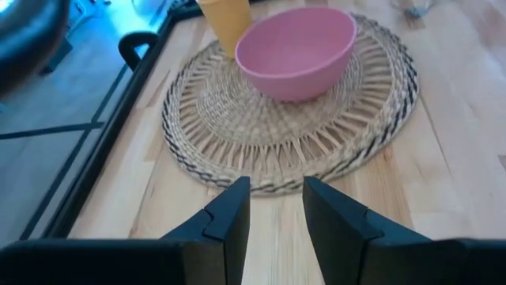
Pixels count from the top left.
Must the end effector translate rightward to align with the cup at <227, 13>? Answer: nope
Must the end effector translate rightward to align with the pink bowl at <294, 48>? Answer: yep
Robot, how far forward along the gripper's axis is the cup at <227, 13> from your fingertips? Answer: ~33.5 centimeters
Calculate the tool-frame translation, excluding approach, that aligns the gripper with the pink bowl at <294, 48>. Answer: right 4.8 centimeters, then up 6.0 centimeters
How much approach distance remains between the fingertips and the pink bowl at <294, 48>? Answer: ~31.2 centimeters
